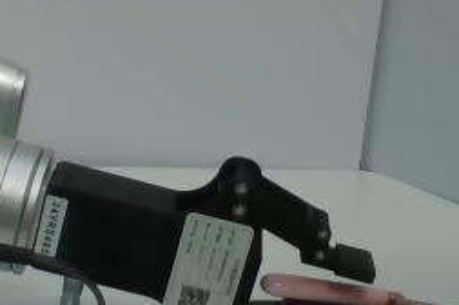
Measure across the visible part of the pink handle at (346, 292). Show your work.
Physical span ≈ 6.5 cm
Opposite edges: (261, 284), (396, 298)
Span in pixels = √((396 - 261)² + (298 - 284)²) = 136 px
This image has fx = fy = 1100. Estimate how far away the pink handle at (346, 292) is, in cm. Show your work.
Depth = focal length × physical span / span in pixels = 1100 × 6.5 / 136 = 52.6 cm
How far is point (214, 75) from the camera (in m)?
0.937
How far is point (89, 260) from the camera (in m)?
0.471
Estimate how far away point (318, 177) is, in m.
0.971
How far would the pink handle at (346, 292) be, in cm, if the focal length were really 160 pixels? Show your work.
Depth = focal length × physical span / span in pixels = 160 × 6.5 / 136 = 7.6 cm
